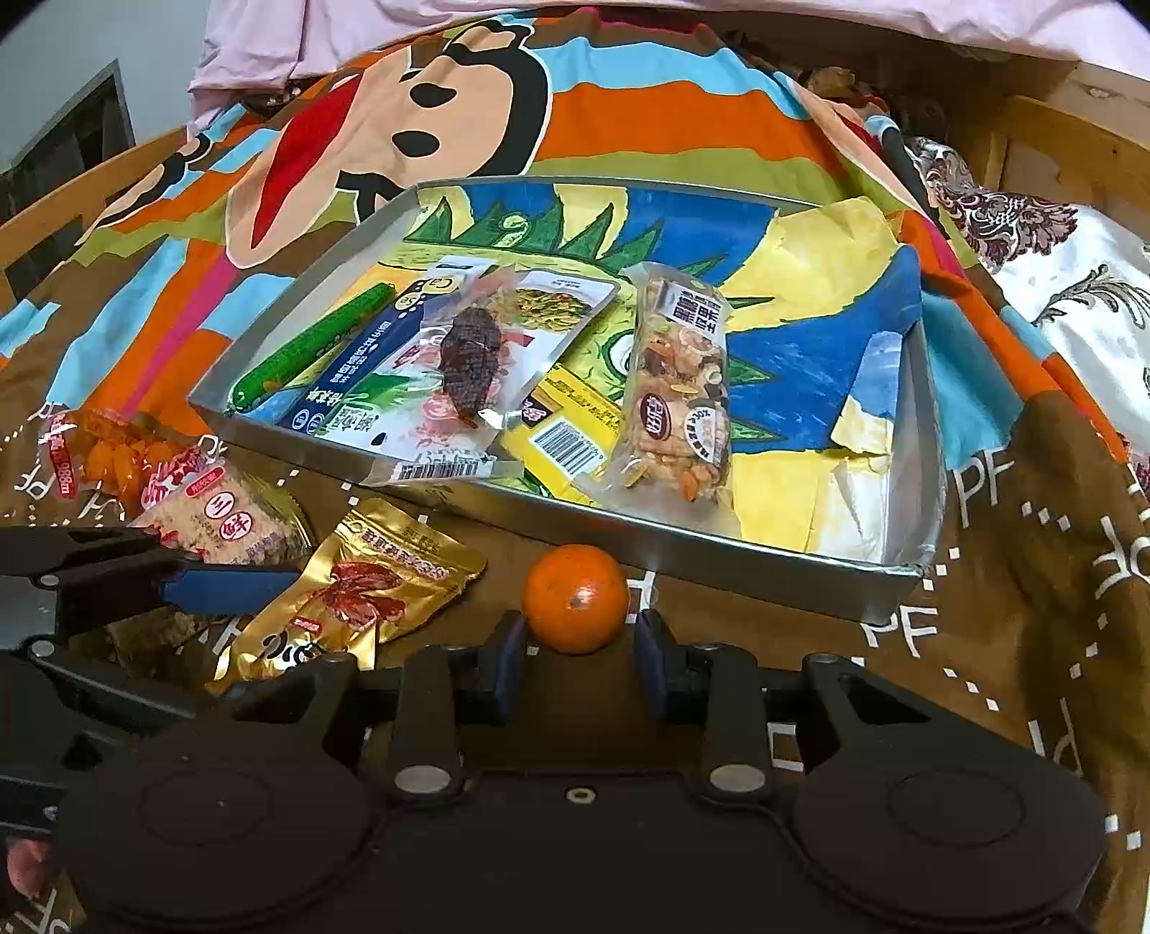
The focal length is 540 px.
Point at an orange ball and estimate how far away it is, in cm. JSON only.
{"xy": [576, 598], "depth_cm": 14.2}
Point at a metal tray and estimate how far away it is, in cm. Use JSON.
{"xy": [864, 591], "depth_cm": 13.9}
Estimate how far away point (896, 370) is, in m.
0.199
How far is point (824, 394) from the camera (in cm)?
21.8
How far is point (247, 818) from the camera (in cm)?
4.1
